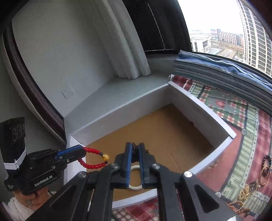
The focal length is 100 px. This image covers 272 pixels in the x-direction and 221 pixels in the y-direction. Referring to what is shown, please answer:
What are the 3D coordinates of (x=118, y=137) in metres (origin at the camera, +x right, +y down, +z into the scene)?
(-0.063, 0.081, 0.411)

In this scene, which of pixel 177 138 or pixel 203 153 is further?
pixel 177 138

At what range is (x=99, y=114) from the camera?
1.967 feet

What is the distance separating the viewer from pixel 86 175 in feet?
0.213

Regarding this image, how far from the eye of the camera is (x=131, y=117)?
0.426 meters

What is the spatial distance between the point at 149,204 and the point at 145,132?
249mm

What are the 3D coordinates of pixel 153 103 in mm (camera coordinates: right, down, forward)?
(77, -57, 414)

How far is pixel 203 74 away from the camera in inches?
16.41

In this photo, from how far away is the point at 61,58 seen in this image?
1.941 ft

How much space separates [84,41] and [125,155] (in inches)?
37.96

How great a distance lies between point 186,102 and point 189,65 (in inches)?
11.74

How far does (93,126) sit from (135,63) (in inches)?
21.55

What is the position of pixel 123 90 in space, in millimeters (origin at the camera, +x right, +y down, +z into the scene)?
(-72, -186, 700)

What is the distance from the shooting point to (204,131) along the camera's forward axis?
0.893ft

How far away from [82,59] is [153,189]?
0.959m

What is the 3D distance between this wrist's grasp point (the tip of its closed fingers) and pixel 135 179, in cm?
20.8

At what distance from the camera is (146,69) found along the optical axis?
2.298 feet

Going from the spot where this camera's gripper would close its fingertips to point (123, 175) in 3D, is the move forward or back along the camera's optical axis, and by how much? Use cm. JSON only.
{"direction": "back", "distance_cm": 6.1}

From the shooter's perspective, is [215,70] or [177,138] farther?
[215,70]

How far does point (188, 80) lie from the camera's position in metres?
0.476

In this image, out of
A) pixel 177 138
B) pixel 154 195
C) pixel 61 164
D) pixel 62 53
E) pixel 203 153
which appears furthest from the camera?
pixel 62 53

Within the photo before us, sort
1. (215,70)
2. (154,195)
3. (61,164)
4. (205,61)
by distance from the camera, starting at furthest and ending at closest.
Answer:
(205,61) > (215,70) > (154,195) > (61,164)

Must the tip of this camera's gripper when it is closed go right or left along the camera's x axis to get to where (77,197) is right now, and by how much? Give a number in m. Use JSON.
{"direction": "left", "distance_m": 0.036}

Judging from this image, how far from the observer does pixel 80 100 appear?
846 millimetres

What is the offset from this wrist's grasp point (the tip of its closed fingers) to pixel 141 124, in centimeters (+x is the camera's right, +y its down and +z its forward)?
(2.7, -0.8, 28.8)

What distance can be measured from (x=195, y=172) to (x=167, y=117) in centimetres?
26.0

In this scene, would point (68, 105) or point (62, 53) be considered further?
point (68, 105)
